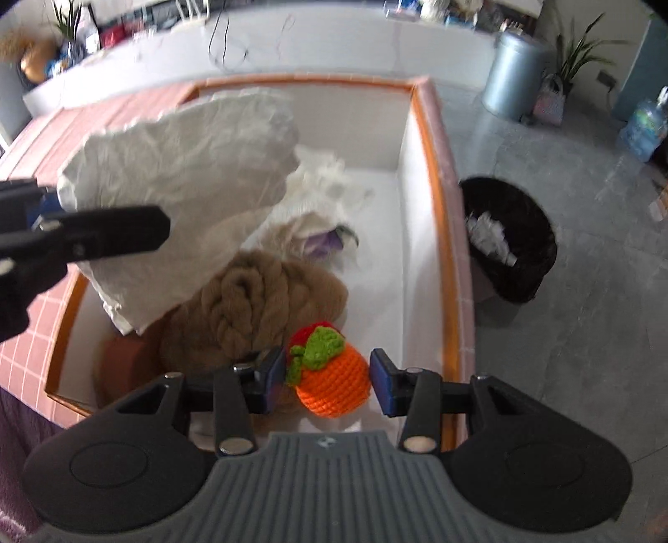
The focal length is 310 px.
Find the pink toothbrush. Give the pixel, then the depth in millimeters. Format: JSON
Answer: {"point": null, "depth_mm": null}
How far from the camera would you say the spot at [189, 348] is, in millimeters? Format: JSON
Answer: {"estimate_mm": 206}
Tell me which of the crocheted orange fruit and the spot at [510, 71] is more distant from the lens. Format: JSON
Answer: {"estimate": "spot at [510, 71]"}
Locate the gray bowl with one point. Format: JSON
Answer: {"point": null}
